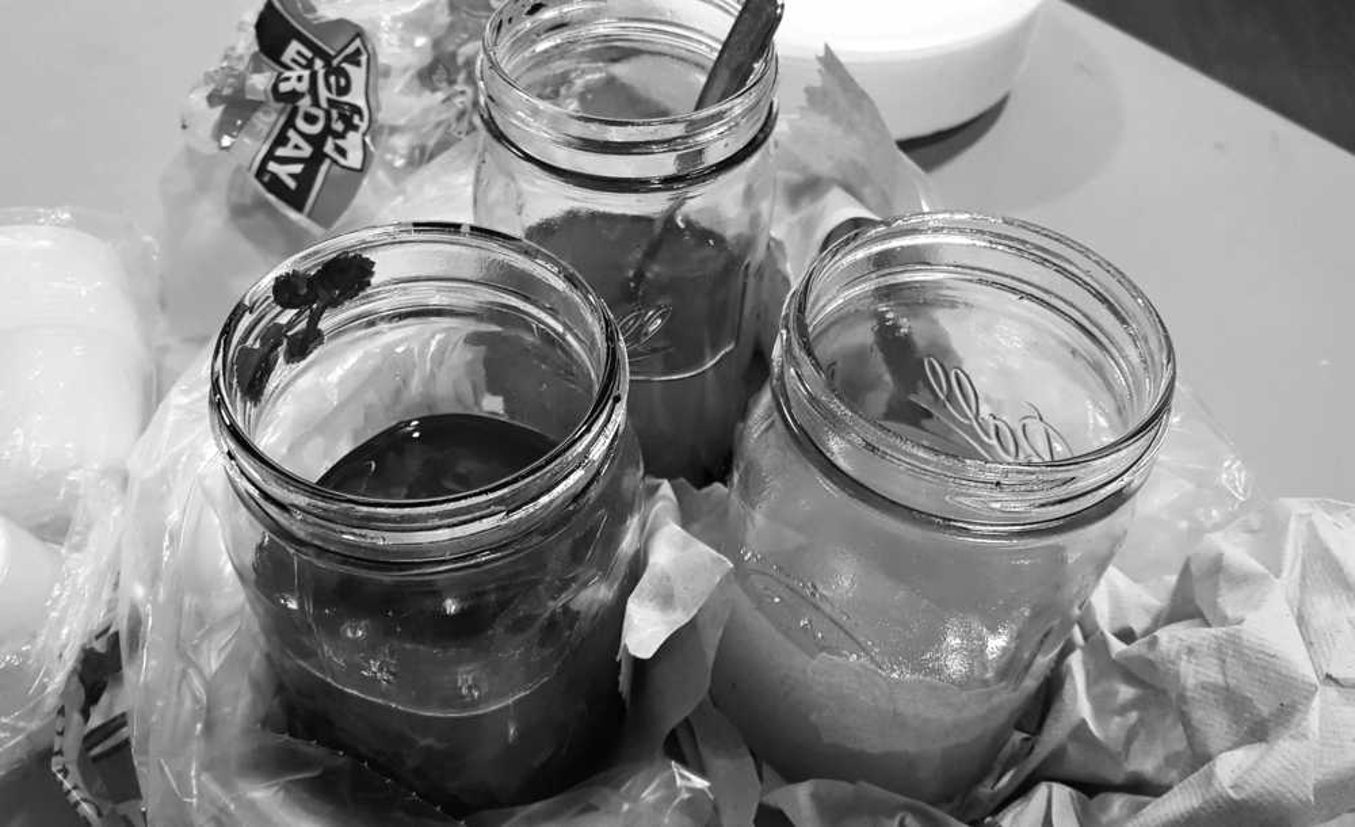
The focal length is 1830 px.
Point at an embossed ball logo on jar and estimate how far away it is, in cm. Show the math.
Position in the image: (988, 422)
Edge pixels: (927, 384), (1062, 458)
Span in pixels = sqrt((1062 - 927)^2 + (458 - 384)^2) = 154 px
True span: about 3.8 cm
Distance from the camera = focal length * true span / span in pixels = 1830 * 3.8 / 154 = 45.2 cm
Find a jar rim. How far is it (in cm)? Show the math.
Position in the image: (409, 510)
Edge pixels: (210, 404), (625, 392)
Span in pixels = sqrt((625 - 210)^2 + (404 - 392)^2) = 415 px
True span: about 7.9 cm
Distance from the camera = focal length * true span / span in pixels = 1830 * 7.9 / 415 = 34.8 cm
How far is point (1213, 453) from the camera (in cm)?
49.0
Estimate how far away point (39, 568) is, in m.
0.44
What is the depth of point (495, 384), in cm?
42.5
